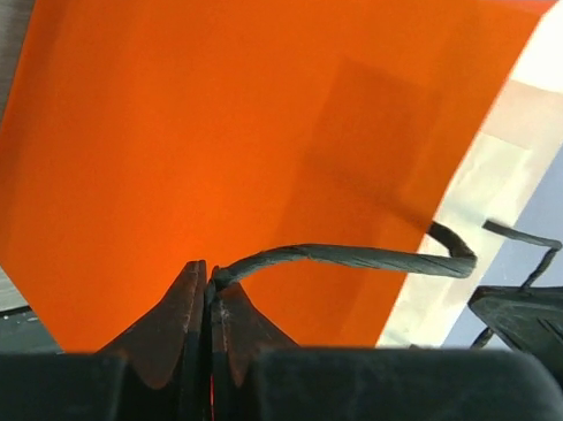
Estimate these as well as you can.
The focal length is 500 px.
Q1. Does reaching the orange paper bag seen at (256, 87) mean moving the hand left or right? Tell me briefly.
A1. My answer: right.

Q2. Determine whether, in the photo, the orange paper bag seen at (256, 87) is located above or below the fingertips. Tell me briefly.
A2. In the photo, the orange paper bag seen at (256, 87) is above the fingertips.

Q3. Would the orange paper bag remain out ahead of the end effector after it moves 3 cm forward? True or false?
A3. true

